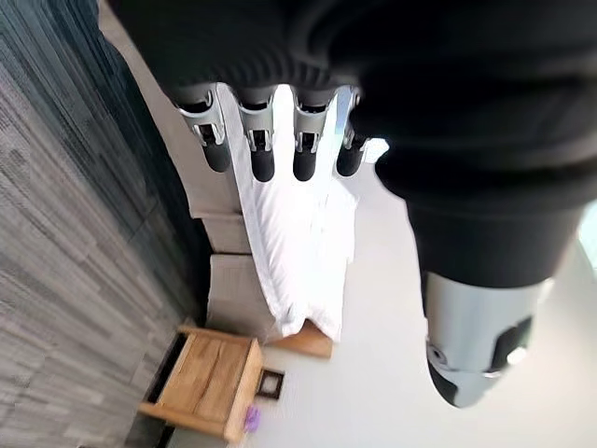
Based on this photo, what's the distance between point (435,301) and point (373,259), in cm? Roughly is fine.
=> around 163 cm
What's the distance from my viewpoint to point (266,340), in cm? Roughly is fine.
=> around 134 cm
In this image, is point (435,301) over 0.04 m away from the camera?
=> yes
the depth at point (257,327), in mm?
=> around 1265 mm
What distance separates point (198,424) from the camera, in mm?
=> around 1051 mm
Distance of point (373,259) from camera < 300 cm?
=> yes
